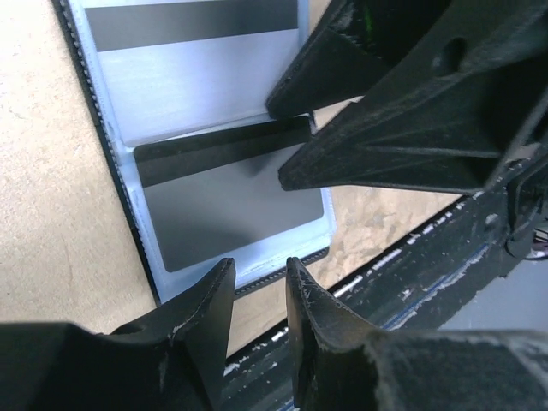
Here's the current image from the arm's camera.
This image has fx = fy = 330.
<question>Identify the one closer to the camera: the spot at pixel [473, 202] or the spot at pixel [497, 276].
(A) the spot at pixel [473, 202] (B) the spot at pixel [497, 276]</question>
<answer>(A) the spot at pixel [473, 202]</answer>
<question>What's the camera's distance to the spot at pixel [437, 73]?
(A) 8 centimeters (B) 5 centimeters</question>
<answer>(A) 8 centimeters</answer>
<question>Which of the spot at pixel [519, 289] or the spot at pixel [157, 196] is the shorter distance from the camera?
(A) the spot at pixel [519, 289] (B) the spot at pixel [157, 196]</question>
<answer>(B) the spot at pixel [157, 196]</answer>
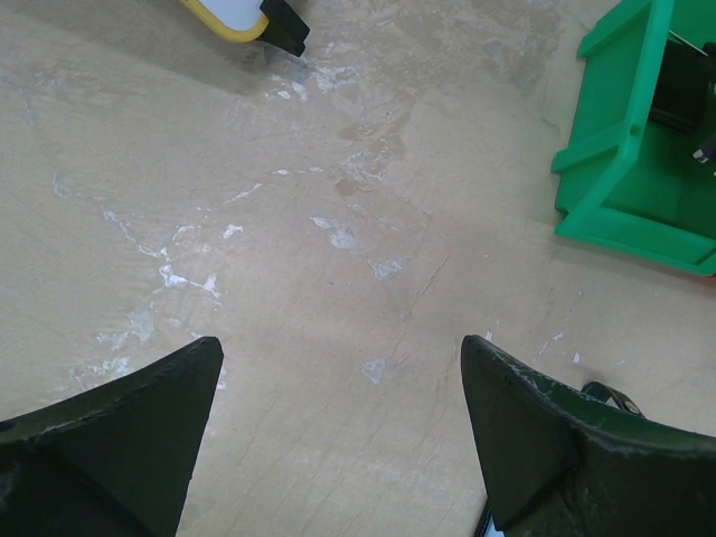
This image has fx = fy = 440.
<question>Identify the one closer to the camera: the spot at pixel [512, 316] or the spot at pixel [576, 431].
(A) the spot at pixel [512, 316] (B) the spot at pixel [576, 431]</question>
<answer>(B) the spot at pixel [576, 431]</answer>
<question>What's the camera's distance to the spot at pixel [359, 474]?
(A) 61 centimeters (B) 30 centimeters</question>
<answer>(B) 30 centimeters</answer>
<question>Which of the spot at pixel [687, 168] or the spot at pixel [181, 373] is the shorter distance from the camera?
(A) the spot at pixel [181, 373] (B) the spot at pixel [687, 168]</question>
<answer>(A) the spot at pixel [181, 373]</answer>
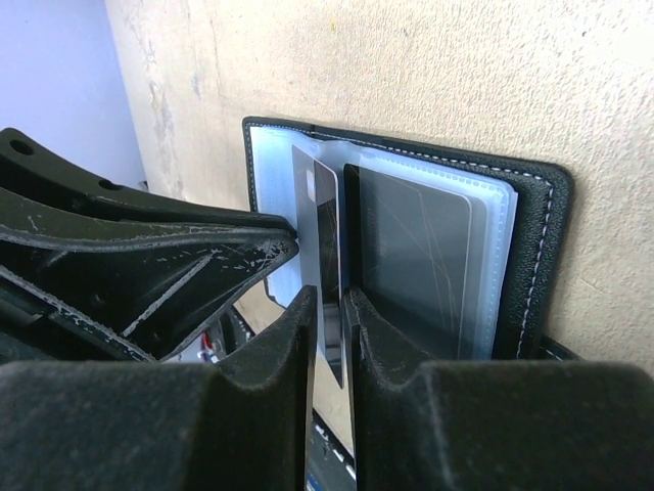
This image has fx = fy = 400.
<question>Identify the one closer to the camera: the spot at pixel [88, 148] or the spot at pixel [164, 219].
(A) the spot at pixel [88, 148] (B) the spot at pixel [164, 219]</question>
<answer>(B) the spot at pixel [164, 219]</answer>
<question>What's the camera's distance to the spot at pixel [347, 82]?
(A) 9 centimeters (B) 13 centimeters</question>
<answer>(B) 13 centimeters</answer>
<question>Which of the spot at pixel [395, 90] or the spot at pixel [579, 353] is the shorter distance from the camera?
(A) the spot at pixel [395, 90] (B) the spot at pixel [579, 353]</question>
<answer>(B) the spot at pixel [579, 353]</answer>
